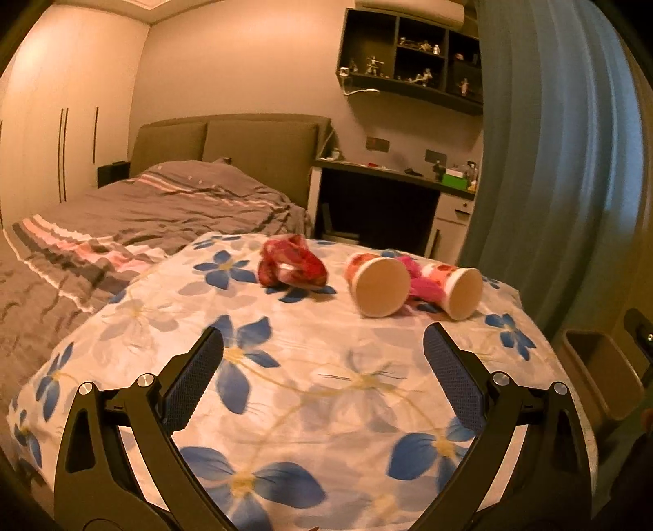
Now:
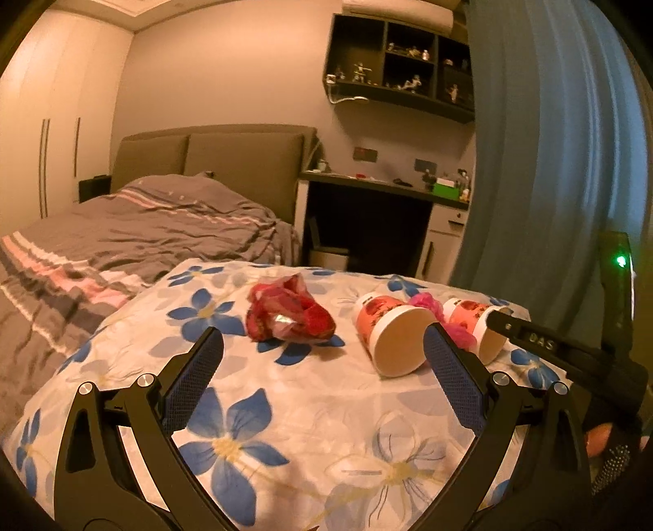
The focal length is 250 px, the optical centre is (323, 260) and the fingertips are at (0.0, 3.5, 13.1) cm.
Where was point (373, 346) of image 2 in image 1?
[354, 288]
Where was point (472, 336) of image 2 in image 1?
[443, 292]
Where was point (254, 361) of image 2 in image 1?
[261, 299]
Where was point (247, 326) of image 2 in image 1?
[258, 275]
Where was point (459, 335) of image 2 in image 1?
[432, 289]
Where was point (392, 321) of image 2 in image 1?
[369, 266]
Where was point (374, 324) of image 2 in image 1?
[356, 270]
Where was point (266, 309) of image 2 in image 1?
[274, 259]
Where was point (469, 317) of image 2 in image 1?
[442, 276]
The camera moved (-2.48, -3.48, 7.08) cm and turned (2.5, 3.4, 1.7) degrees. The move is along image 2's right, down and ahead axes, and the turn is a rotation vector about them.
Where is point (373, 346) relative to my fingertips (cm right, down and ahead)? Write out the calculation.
Same point in image 1: (354, 288)
Lens distortion: too large to triangulate
Depth by eye ≈ 20.6 cm
Right of the camera ≈ 4.3 cm
Down from the camera ≈ 7.5 cm
Offset = (right, down, depth) - fingertips = (4.3, 7.5, 20.6) - (0.0, 3.5, 13.1) = (4.3, 4.0, 7.5) cm
Between the fingers? no
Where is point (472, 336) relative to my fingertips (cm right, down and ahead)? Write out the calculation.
Same point in image 1: (443, 292)
Lens distortion: too large to triangulate
Depth by eye ≈ 22.3 cm
Right of the camera ≈ 15.9 cm
Down from the camera ≈ 8.1 cm
Offset = (right, down, depth) - fingertips = (15.9, 8.1, 22.3) - (0.0, 3.5, 13.1) = (15.9, 4.6, 9.2) cm
Between the fingers? no
